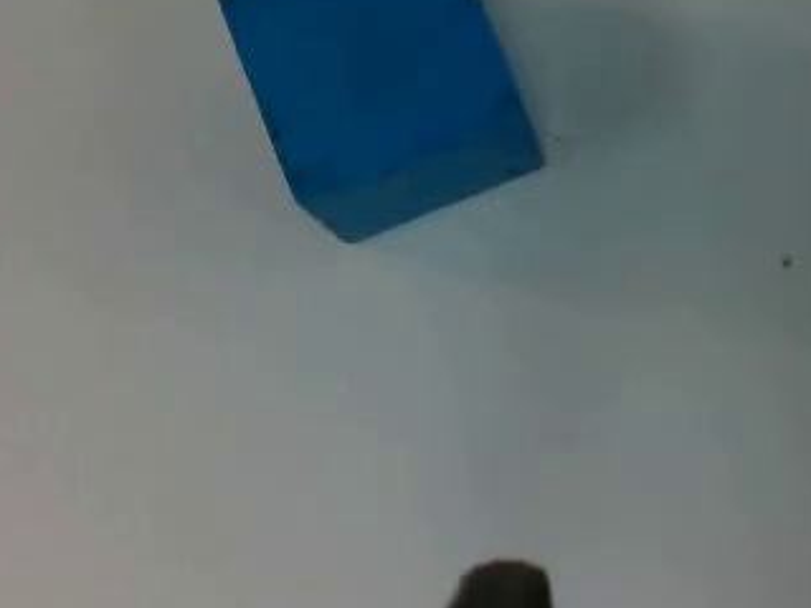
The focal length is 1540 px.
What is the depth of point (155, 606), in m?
0.34
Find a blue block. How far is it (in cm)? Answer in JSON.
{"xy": [371, 57], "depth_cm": 30.8}
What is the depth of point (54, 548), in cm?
34.5
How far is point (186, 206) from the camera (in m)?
0.36
